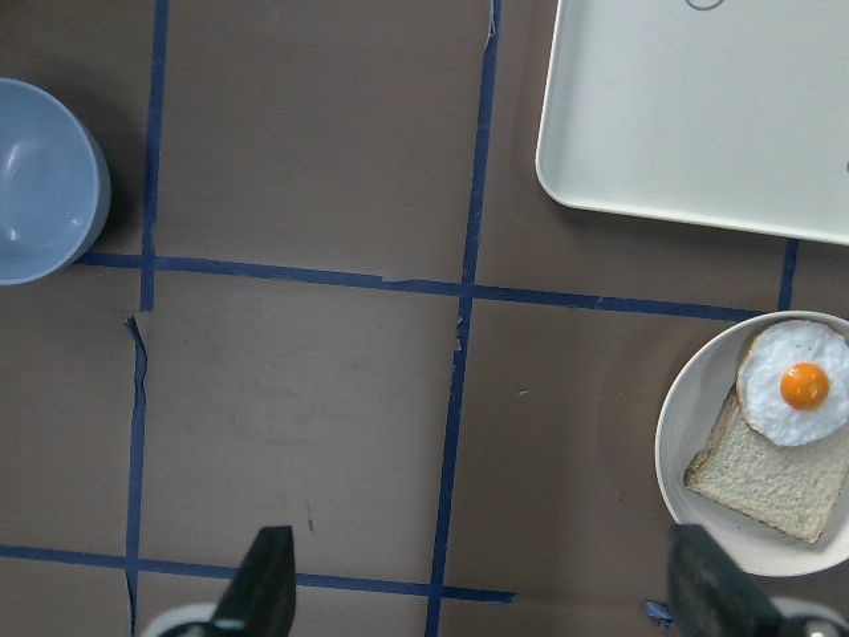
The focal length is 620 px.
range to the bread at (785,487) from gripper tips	0.398 m
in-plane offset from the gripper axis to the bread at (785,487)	right 0.253 m, down 0.100 m
